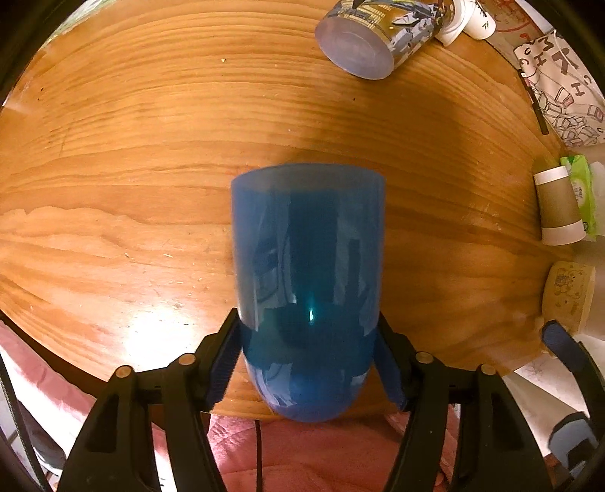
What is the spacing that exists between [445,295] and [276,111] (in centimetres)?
17.8

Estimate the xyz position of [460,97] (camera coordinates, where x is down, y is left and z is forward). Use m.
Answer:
(-0.143, -0.145, 0.139)

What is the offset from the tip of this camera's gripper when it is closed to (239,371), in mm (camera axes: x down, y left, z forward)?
(46, 43, 9)

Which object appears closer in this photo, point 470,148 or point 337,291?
point 337,291

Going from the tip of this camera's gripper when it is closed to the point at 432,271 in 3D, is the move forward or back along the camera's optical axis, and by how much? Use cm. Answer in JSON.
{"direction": "forward", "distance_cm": 2.0}

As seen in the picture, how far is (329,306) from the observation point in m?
0.07

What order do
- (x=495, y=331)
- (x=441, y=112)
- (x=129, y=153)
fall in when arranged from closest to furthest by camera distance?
(x=129, y=153), (x=441, y=112), (x=495, y=331)

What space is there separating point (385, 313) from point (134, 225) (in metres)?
0.18

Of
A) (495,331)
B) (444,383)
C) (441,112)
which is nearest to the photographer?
(444,383)

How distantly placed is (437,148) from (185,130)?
0.18m

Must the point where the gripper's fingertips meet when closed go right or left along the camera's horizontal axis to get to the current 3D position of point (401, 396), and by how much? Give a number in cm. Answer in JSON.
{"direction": "right", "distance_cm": 3.3}

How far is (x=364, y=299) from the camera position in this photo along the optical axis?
78 mm

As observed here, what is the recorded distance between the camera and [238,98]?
119 millimetres

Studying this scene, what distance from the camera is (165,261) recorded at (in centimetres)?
12.5

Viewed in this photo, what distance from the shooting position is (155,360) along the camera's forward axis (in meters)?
0.13

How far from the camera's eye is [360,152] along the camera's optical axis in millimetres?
134

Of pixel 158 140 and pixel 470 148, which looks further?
pixel 470 148

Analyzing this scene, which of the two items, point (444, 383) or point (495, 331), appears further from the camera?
point (495, 331)

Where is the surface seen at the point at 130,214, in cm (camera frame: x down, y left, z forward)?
(-2.5, 11.1, 11.8)

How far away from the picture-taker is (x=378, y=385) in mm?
155

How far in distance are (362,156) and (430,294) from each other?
10.9 centimetres

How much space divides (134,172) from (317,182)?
12.9 centimetres

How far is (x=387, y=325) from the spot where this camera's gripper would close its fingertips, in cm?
5.2

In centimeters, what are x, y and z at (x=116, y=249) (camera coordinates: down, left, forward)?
(-0.3, 12.5, 11.9)

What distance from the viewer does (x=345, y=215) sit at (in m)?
0.07

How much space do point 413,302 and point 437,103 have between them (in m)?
0.16

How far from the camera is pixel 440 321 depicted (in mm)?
157
